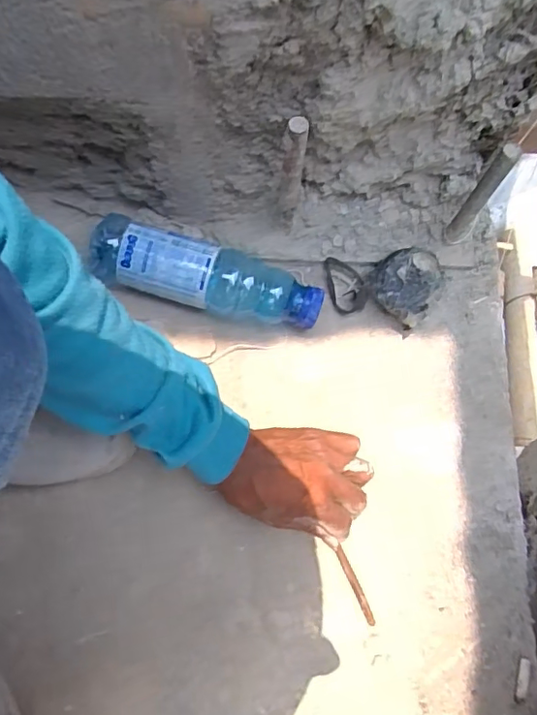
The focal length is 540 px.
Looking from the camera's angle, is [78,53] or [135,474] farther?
[135,474]

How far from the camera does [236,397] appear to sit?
20.40 inches

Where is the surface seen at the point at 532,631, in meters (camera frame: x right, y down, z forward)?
(0.227, 0.235, 0.465)

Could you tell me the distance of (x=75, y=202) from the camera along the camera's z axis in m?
0.548

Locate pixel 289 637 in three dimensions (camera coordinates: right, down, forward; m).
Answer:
(0.018, 0.239, 0.461)

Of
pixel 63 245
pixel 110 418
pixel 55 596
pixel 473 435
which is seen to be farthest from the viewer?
pixel 473 435

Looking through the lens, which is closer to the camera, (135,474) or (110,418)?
(110,418)

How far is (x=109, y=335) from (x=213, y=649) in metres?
0.292

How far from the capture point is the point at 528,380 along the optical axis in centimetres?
164.9

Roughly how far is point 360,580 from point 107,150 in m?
0.434

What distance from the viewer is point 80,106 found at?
0.398 m

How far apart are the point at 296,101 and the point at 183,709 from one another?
49.4cm

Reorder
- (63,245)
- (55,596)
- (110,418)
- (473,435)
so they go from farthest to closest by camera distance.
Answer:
(473,435) > (55,596) > (110,418) > (63,245)

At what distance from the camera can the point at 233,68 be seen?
0.360 metres

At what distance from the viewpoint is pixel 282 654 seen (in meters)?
0.458

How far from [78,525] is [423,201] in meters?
0.446

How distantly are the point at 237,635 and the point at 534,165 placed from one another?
5.590 feet

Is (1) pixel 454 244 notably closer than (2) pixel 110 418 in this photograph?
No

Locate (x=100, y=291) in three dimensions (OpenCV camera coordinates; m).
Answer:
(-0.104, -0.041, 0.337)

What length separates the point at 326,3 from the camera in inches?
12.80

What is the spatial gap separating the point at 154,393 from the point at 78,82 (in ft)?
0.719

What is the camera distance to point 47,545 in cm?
47.6

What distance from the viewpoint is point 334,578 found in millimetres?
479
